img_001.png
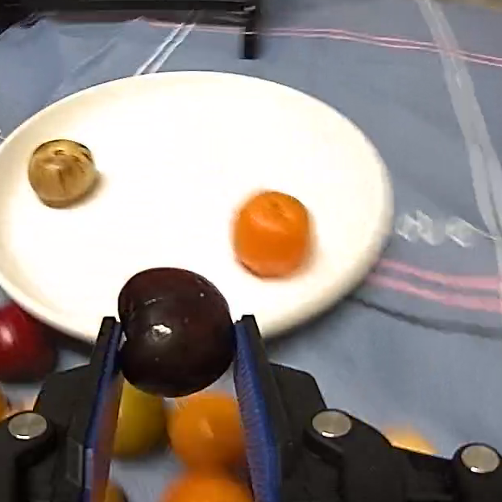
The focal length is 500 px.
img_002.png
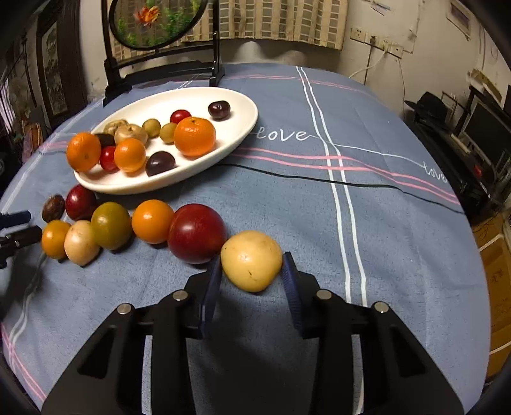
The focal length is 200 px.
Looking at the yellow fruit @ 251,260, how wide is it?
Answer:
37 mm
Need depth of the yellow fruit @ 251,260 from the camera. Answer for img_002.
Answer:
107 mm
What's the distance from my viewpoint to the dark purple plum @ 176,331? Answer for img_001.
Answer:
111 mm
